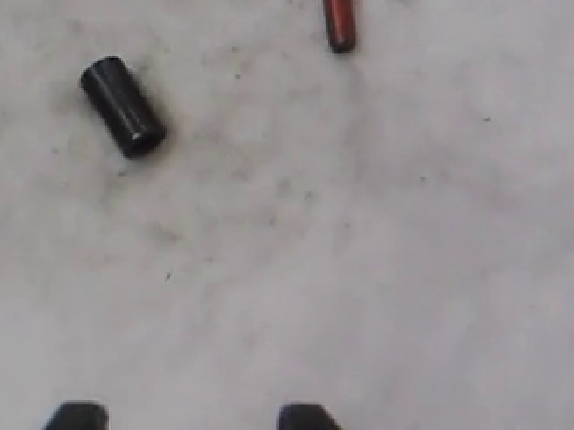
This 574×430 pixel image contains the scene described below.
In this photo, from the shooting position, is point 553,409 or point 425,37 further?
point 425,37

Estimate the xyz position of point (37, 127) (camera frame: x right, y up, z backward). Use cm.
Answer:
(-9.3, 3.3, -31.5)

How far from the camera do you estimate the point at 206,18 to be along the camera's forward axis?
321 millimetres

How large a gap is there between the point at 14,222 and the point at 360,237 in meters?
0.12

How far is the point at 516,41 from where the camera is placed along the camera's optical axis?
0.31 m

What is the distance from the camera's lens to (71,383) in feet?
0.95

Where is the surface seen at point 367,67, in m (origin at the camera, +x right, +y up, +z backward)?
(0.028, 0.052, -0.311)

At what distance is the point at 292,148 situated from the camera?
12.02 inches

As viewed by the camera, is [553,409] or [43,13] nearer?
[553,409]

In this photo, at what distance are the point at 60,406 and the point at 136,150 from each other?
0.303ft

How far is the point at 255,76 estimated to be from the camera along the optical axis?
0.31 metres

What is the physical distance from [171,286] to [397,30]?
0.12 meters

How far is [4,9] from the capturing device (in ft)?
1.08

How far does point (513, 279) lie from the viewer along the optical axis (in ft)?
0.95

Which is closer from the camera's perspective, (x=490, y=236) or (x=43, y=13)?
(x=490, y=236)

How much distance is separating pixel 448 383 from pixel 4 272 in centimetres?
15.7

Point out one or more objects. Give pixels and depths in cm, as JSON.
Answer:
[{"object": "sleeve", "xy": [121, 106], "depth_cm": 29.9}]

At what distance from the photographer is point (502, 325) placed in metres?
0.28
